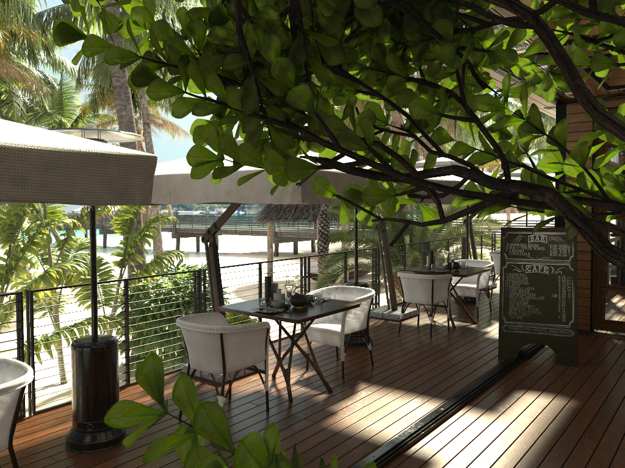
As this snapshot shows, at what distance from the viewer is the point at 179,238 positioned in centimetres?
4695

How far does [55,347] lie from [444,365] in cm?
684

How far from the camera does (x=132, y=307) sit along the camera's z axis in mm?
11931

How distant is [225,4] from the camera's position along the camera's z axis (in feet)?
1.50

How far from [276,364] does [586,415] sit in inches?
104

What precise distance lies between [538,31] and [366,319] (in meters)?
5.17

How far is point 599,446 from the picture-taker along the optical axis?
12.0ft

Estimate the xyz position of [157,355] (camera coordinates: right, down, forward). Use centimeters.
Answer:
(-8, 7, 27)

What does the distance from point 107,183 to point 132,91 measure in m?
25.4

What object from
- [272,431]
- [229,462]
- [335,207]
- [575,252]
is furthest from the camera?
[335,207]

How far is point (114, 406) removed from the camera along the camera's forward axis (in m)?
0.25

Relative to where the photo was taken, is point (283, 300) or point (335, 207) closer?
point (283, 300)

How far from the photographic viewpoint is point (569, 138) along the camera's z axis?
22.8ft

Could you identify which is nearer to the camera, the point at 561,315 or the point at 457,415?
the point at 457,415

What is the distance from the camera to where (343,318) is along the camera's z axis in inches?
201

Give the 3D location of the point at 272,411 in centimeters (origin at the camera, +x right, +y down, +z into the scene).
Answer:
(-32, 150, 432)

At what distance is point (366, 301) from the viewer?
17.4 feet

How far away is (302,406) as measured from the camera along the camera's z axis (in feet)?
14.5

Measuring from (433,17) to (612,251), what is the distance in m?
0.26

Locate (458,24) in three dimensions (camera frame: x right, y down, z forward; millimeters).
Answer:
(124, -169, 458)

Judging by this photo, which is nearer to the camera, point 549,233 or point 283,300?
point 283,300

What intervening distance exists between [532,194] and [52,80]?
37.2m

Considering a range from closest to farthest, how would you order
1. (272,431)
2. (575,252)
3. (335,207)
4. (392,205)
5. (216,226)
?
(272,431), (392,205), (216,226), (575,252), (335,207)
